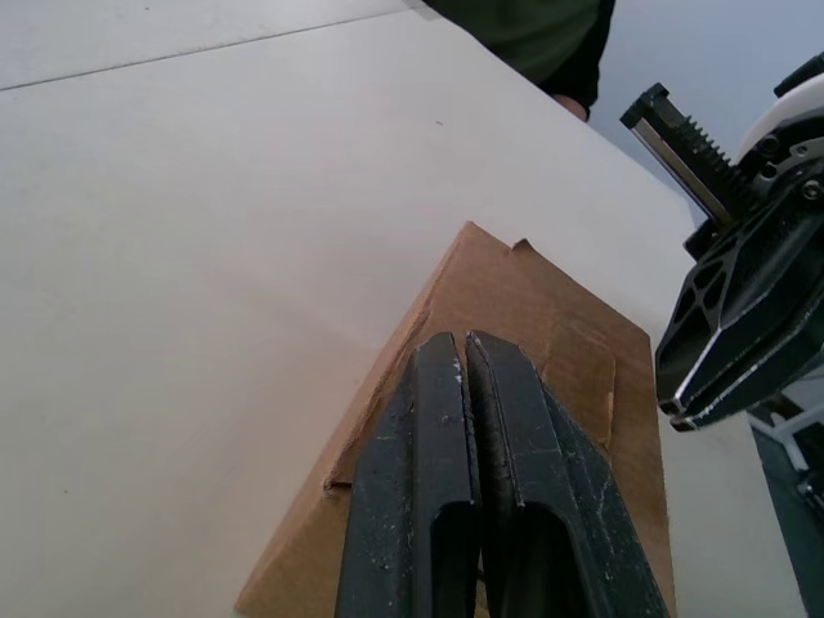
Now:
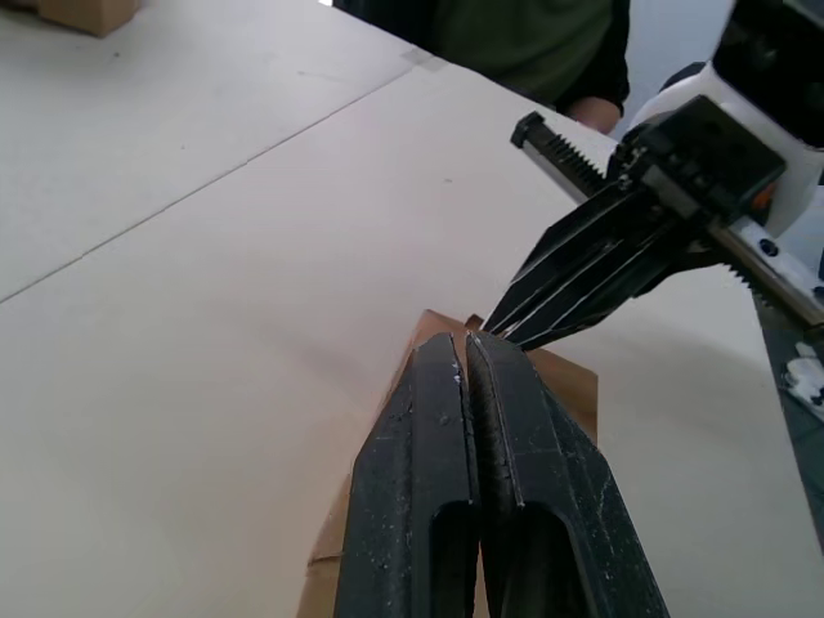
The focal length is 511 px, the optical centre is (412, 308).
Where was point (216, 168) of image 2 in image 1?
[184, 43]
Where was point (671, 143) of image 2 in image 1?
out of view
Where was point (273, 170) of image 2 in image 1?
[252, 64]
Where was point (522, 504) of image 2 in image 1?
on the gripper
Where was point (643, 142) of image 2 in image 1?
moved
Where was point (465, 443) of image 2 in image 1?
on the gripper
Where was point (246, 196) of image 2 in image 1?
[219, 82]
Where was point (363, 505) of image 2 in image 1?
on the gripper
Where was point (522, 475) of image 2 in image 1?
on the gripper
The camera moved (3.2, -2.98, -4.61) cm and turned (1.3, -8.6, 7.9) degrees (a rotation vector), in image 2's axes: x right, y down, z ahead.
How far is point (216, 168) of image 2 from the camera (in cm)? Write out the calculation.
Match in image 1: (184, 43)
Lens distortion: small
Without the rotation = (184, 43) rotated by (-1.3, 8.6, -7.9) degrees = (242, 98)
Parallax in y = 98 − 168 = -70 px
Pixels from centre = 98 − 308 = -210 px
Depth = (focal length × move down − pixels from centre × move ahead) / parallax = (511 × (-2.98) − (-210) × (-4.61)) / (-70) = (-1522.78 − 968.1) / (-70) = -2490.88 / (-70) = 35.6 cm
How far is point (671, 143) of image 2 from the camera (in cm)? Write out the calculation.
Match in image 1: out of view, so can't triangulate
Estimated depth ≈ 15.2 cm
